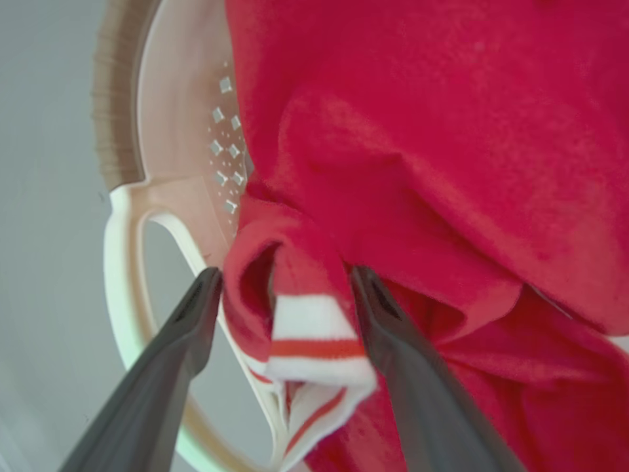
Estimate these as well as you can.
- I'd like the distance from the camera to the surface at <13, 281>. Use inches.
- approx. 12.2 inches
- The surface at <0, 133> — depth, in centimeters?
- approx. 27.3 centimeters
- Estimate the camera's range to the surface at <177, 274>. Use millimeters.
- approx. 264 millimeters
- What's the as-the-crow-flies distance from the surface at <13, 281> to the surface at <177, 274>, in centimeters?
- approx. 22.0 centimeters
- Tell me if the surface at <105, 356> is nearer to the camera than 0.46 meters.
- yes
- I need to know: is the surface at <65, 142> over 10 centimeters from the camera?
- yes
